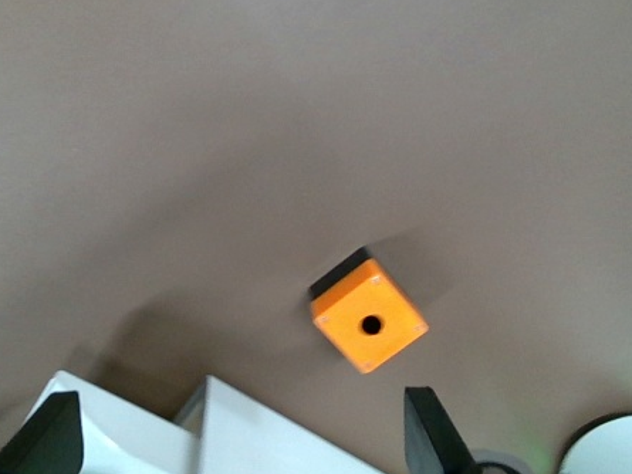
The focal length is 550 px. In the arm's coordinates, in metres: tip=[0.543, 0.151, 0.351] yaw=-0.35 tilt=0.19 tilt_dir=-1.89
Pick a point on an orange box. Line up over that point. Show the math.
Orange box: at (358, 307)
Where the gripper would land: (259, 147)
Offset right in the picture ≈ 0.086 m
Offset up in the picture ≈ -0.134 m
Picture right, in the arm's axes = (cos(yaw), sin(yaw)) = (cos(-0.35), sin(-0.35)) = (0.939, -0.343)
Picture up, in the arm's axes = (-sin(yaw), cos(yaw)) = (0.343, 0.939)
Move = offset right · picture right + offset up · picture up = 0.086 · (0.939, -0.343) + (-0.134) · (0.343, 0.939) = (0.035, -0.155) m
New position = tip + move = (0.543, 0.151) + (0.035, -0.155) = (0.578, -0.004) m
Length of the move = √(0.035² + (-0.155)²) = 0.159 m
Lined up already (within 0.02 m)? 0.159 ≥ 0.02, so no
